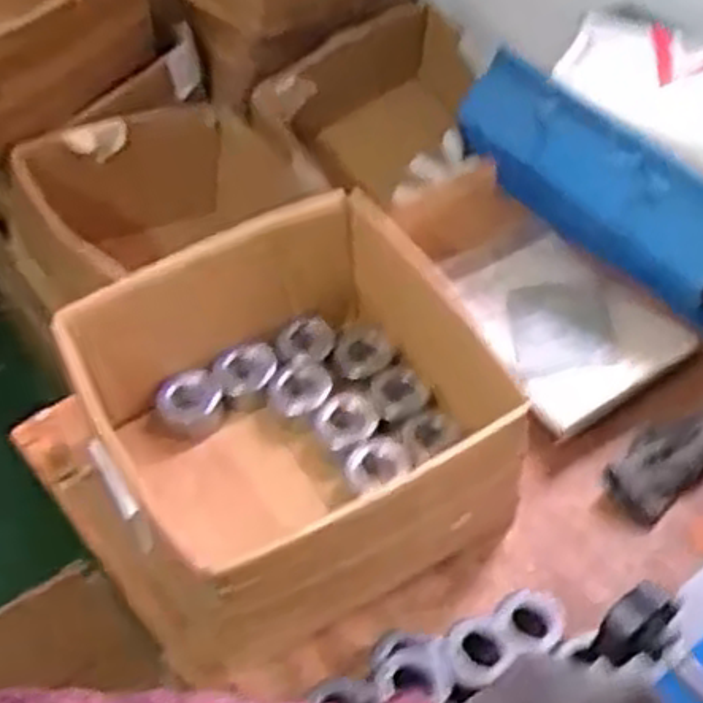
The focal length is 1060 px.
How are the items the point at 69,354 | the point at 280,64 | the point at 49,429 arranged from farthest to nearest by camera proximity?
the point at 280,64
the point at 49,429
the point at 69,354

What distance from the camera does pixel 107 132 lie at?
1376 millimetres

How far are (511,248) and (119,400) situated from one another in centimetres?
47.6

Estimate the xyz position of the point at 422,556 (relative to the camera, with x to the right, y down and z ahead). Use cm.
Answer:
(6.3, 18.1, 93.0)

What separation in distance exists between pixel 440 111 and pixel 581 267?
532 mm

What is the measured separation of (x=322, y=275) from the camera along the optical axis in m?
1.06

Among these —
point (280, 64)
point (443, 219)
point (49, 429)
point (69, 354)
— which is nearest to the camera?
point (69, 354)

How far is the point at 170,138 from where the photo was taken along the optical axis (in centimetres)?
142.9

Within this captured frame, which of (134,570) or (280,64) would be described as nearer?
(134,570)

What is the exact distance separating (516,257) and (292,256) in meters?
0.29

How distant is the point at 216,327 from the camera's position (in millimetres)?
1060

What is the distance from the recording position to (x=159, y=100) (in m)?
1.42

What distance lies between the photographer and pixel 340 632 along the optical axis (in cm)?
93.5

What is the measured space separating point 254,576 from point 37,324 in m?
0.90

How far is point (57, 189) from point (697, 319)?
2.602 ft

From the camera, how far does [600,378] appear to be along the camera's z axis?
1059 mm

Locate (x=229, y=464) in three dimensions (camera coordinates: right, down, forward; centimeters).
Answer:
(-11.9, 11.1, 104.5)

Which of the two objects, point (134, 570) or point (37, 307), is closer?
point (134, 570)

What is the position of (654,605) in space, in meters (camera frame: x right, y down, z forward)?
(0.186, 0.156, 0.635)

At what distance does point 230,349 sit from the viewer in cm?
107.8

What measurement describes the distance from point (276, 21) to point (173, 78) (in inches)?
7.36

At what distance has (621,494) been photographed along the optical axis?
1.00 metres
